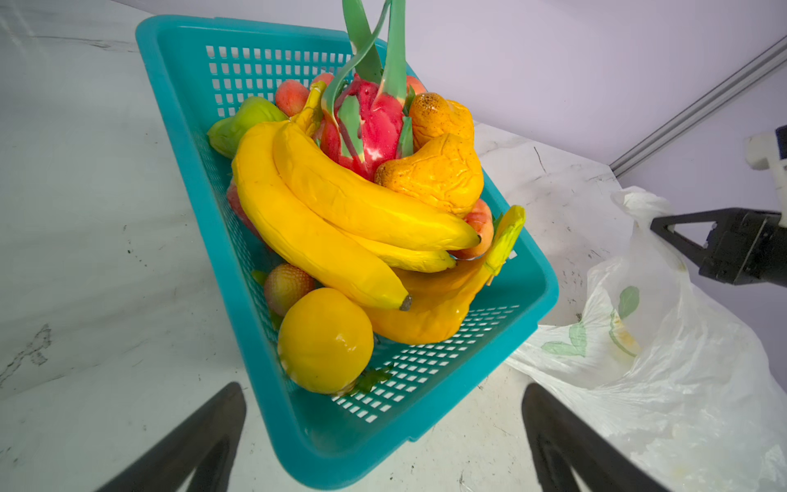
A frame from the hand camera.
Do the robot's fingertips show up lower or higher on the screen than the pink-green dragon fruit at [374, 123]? Lower.
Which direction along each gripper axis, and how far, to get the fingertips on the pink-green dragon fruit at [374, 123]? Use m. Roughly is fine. 0.01 m left, 0.07 m up, 0.18 m forward.
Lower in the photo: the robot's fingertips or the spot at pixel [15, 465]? The spot at pixel [15, 465].
